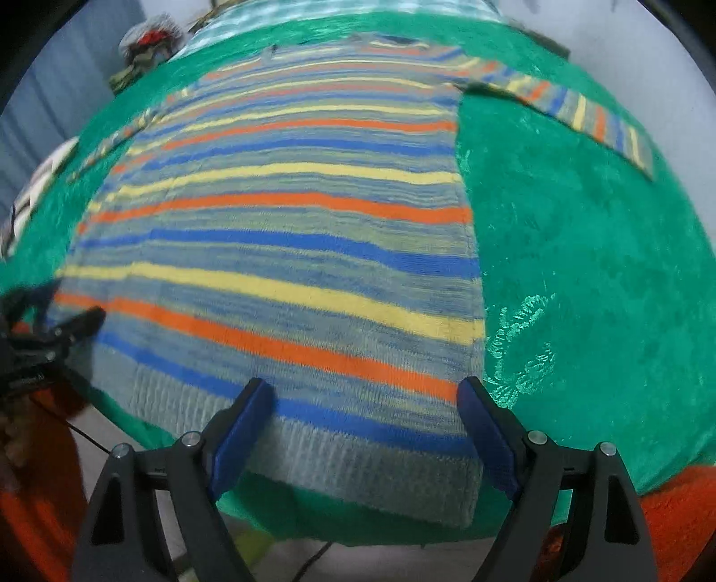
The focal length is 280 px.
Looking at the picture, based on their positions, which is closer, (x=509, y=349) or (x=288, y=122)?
(x=509, y=349)

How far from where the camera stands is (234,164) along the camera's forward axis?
162mm

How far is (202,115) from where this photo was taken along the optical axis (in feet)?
0.685

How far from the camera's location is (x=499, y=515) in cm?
8.2

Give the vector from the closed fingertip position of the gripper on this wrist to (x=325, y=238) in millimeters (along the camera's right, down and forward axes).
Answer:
(-19, -71, 4)

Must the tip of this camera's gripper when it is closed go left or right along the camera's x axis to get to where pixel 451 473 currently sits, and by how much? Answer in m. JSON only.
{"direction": "right", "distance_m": 0.035}

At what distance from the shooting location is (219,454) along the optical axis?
63 millimetres

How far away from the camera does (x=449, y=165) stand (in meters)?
0.147

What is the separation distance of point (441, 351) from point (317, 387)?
53mm

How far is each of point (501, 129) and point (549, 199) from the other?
0.081 meters

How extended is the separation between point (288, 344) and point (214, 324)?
0.133 feet

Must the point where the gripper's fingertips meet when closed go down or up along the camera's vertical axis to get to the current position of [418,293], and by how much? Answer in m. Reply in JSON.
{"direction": "up", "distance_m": 0.042}

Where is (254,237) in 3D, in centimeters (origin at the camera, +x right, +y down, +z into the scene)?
(-5.8, -3.7, 13.6)

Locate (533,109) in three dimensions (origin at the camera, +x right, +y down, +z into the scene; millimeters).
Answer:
(174, -201, 185)

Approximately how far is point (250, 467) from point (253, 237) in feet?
0.372

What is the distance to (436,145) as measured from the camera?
155mm

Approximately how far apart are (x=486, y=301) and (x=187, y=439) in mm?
130

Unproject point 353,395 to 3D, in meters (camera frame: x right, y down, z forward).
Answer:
(-0.004, 0.035, 0.106)

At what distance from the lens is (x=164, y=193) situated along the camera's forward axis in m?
0.160

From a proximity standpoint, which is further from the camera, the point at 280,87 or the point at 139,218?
the point at 280,87

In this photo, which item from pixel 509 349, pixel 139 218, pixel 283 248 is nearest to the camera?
pixel 509 349

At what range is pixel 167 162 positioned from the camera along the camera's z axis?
17.6cm

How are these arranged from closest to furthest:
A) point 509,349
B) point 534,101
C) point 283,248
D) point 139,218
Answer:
point 509,349
point 283,248
point 139,218
point 534,101

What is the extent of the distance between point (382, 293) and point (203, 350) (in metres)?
0.089

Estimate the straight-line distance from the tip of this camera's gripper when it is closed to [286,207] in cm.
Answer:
10.2

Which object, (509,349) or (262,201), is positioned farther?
(262,201)

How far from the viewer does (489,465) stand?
7.3 centimetres
